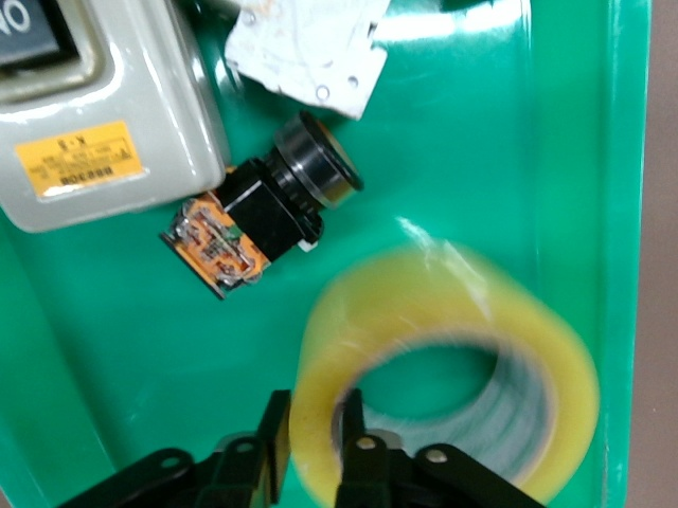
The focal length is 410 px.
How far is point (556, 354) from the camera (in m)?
0.14
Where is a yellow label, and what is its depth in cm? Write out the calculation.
Location: (81, 158)
Endpoints: (27, 172), (134, 146)
Size in pixels = √((134 − 27)² + (172 − 146)²) = 110 px
True size ≈ 2.9 cm
Distance = focal length × true size ÷ size in pixels = 410 × 2.9 ÷ 110 = 10.8 cm
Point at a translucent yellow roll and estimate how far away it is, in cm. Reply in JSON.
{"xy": [444, 307], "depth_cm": 12.8}
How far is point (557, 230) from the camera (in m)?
0.17
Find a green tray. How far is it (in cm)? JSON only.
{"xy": [106, 349], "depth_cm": 18.0}
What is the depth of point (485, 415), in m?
0.19
